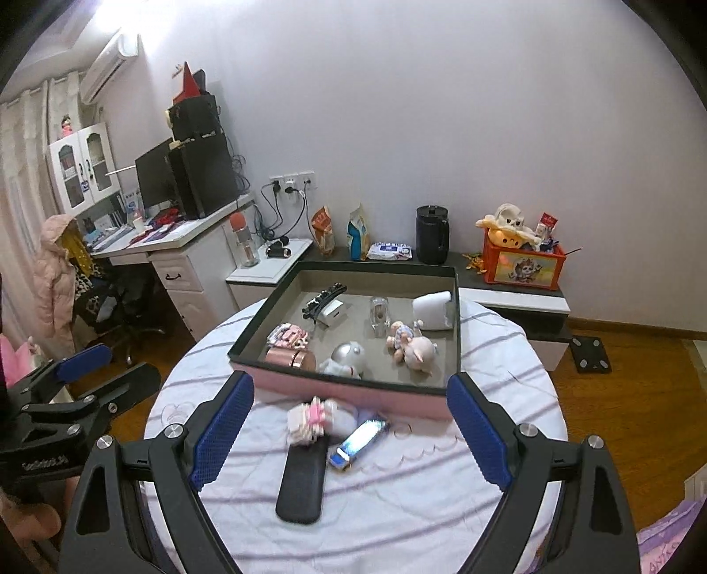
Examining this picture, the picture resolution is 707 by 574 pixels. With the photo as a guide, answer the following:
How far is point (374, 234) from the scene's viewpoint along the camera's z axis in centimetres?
128.1

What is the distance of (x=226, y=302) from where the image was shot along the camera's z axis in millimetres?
1227

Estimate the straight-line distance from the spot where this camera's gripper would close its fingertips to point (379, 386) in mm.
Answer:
152

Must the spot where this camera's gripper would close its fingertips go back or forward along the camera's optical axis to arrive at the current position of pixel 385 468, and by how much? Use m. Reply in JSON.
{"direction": "forward", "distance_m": 0.114}

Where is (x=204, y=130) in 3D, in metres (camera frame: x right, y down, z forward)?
(-0.666, -0.803, 0.944)

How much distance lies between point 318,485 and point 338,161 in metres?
1.206

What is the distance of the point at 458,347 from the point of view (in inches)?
11.66

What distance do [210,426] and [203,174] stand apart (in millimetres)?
1288

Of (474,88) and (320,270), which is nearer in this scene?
(320,270)

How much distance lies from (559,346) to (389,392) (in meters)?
1.017

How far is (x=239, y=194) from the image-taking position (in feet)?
4.317

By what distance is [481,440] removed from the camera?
0.076 m

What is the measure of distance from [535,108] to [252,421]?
1.331m

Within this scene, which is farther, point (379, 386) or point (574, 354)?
point (574, 354)

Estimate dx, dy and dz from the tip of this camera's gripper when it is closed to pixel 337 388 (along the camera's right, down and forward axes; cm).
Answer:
(-1.2, 5.7, 15.9)

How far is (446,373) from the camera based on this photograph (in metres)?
0.324

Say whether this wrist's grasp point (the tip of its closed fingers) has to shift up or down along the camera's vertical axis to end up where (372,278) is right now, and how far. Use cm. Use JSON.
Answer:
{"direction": "up", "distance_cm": 8.0}

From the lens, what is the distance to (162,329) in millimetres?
1581

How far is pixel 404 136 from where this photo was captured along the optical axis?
0.962m

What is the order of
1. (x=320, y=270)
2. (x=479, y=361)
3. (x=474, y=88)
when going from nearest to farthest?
(x=479, y=361) < (x=320, y=270) < (x=474, y=88)

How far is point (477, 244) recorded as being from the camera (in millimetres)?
1143

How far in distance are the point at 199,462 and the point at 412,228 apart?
1.253 meters

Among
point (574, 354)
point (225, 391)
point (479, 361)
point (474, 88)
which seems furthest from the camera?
point (574, 354)

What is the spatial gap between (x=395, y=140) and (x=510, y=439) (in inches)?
46.30

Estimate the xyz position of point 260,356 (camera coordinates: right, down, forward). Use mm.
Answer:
(-132, 81, 390)

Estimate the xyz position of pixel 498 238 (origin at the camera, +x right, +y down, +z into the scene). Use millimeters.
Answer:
(537, -232, 849)

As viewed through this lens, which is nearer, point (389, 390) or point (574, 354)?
point (389, 390)
